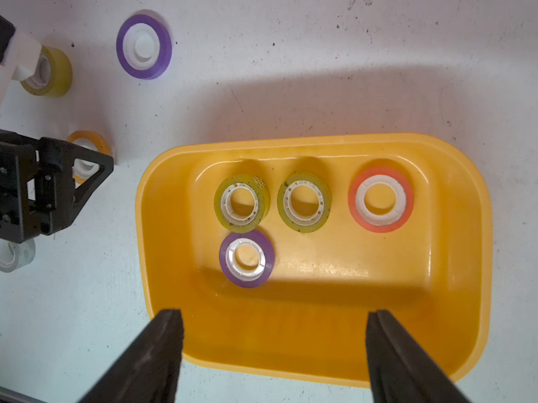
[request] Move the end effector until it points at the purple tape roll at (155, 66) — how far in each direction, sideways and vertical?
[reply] Left 120mm, up 46mm.
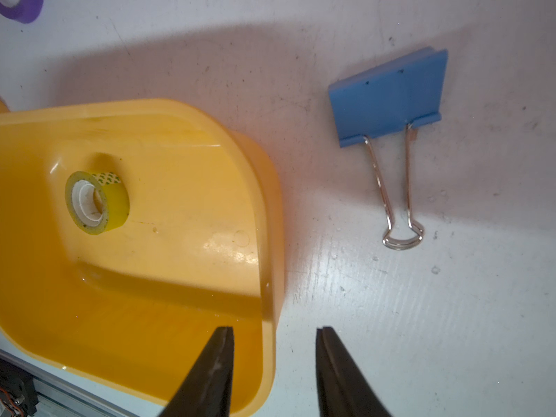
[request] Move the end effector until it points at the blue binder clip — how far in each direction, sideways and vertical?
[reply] Right 51mm, up 81mm.
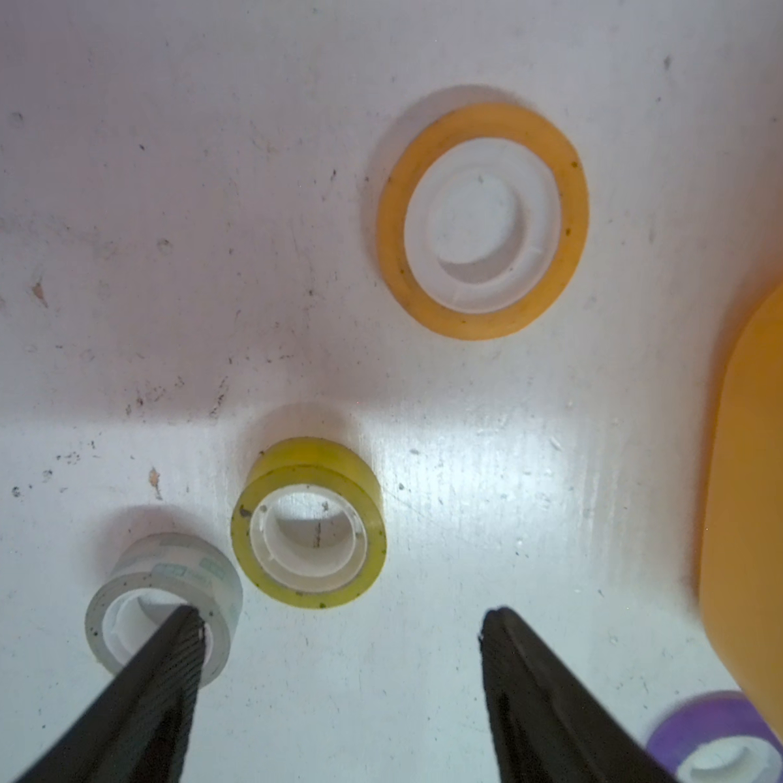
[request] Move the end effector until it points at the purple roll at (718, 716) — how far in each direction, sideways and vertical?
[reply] Right 143mm, down 90mm.
